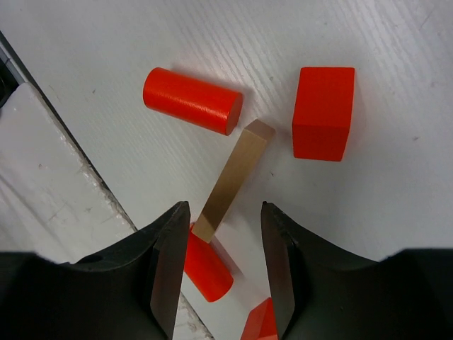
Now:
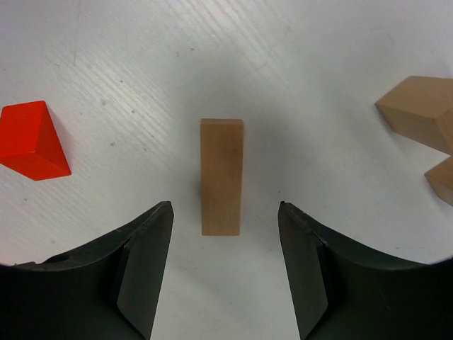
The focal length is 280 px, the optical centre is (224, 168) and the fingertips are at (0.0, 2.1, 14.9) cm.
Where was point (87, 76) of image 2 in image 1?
[430, 47]
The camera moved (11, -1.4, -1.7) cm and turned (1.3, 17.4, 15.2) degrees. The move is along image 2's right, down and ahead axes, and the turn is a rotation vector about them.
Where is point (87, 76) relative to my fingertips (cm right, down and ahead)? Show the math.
Match in image 1: (430, 47)
Lens distortion: small
With the camera's turn undone = (430, 47) rotated by (-1.3, -17.4, -15.2) degrees = (289, 38)
Shift in x = 289 - 87 = 202 px
Pixels from centre = 289 - 224 = 65 px
Depth = (focal length * move right - pixels from centre * move ahead) / shift = (280 * 11 - 65 * (-1.7)) / 202 = (3080 - (-110.5)) / 202 = 3190.5 / 202 = 15.8 cm
Right of the camera = (x - centre x) * depth / focal length = (87 - 224) * 15.8 / 280 = -7.7 cm
Down from the camera = (y - centre y) * depth / focal length = (76 - 168) * 15.8 / 280 = -5.2 cm
Offset = (right, down, depth) - fingertips = (-7.7, -5.2, 15.8) - (0.0, 2.1, 14.9) = (-7.7, -7.3, 0.9) cm
Between the fingers? no
